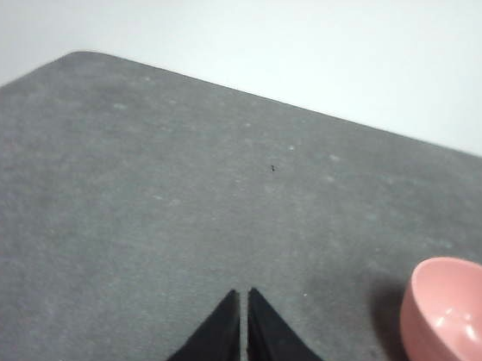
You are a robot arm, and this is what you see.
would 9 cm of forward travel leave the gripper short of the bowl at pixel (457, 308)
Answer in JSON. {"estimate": true}
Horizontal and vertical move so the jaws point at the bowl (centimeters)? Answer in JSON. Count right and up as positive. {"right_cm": 16.3, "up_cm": -10.9}
